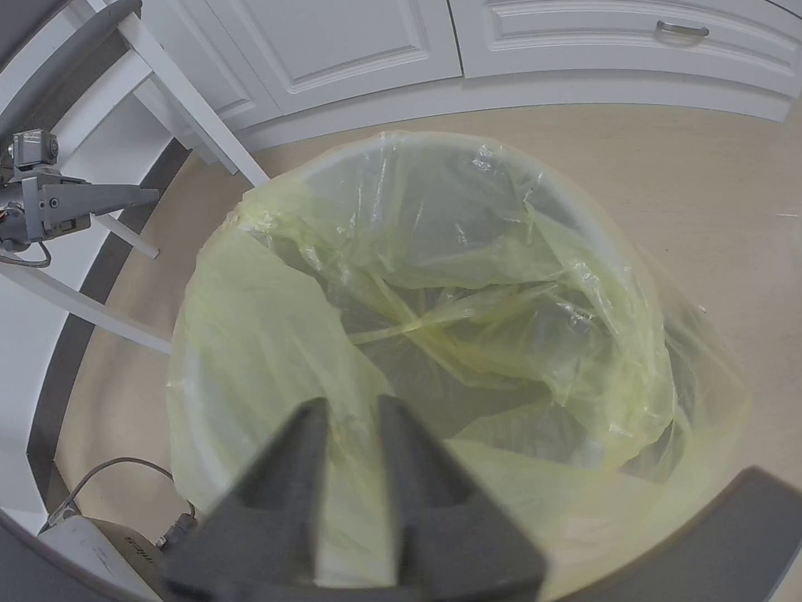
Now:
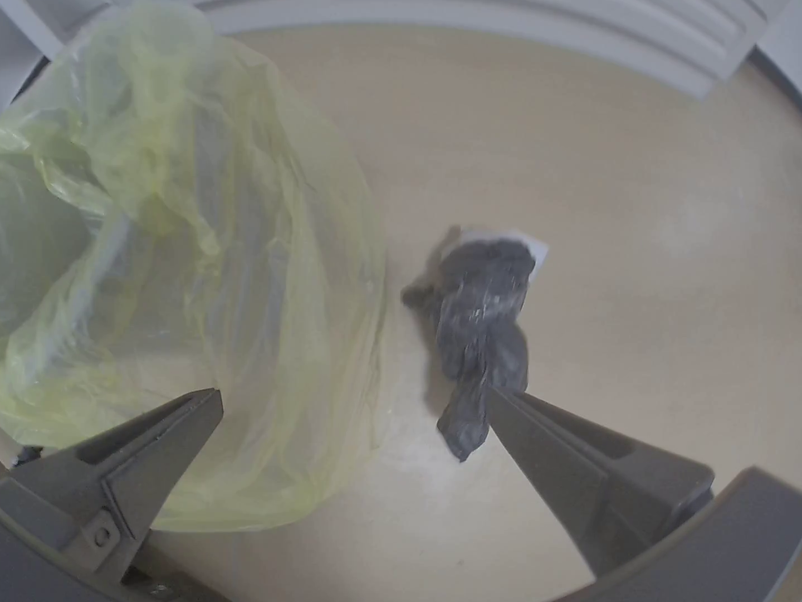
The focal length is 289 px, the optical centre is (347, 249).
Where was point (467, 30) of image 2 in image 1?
[585, 106]
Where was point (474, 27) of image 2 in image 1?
[591, 102]
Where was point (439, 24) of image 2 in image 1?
[560, 104]
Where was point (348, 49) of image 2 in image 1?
[487, 137]
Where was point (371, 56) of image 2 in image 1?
[511, 142]
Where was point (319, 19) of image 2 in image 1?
[451, 111]
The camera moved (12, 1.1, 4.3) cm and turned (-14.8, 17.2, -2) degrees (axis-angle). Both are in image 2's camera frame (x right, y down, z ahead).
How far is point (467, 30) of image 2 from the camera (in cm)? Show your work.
Same point in image 1: (585, 106)
Lens distortion: too large to triangulate
Depth ~ 41.1 cm
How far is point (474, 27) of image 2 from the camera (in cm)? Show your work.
Same point in image 1: (591, 102)
Lens distortion: too large to triangulate
Depth ~ 40.0 cm
